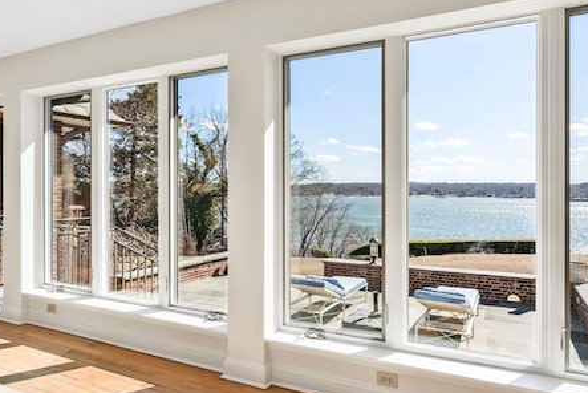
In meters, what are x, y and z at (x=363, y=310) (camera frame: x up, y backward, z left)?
(-0.76, -2.93, -0.47)

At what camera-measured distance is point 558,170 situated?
2.28m

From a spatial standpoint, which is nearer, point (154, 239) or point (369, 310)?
point (369, 310)

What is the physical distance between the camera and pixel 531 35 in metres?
2.39

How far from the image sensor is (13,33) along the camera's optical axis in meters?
3.92

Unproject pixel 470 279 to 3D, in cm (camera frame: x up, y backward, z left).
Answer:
(-50, -258, -107)

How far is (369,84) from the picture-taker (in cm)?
290

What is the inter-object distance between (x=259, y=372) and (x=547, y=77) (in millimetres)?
2572

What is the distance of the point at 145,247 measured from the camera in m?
4.04

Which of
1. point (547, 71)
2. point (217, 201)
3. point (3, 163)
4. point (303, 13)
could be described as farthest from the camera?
point (3, 163)

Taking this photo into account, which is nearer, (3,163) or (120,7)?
(120,7)

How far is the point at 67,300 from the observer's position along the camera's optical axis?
4.28 m

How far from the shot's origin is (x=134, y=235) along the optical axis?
4.11m

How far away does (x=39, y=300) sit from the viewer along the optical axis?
4528mm

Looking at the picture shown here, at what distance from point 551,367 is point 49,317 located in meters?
4.35

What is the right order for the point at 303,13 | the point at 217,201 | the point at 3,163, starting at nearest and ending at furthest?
the point at 303,13, the point at 217,201, the point at 3,163

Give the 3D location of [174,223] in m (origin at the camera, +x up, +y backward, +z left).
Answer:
(-0.23, -3.83, 1.01)

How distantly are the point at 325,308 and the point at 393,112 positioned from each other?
1.43 meters

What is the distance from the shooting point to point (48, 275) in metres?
4.78

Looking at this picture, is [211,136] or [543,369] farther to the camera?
[211,136]

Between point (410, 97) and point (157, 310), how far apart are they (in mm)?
2716

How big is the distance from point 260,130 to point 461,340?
6.18ft

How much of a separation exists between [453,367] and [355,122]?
1644 mm
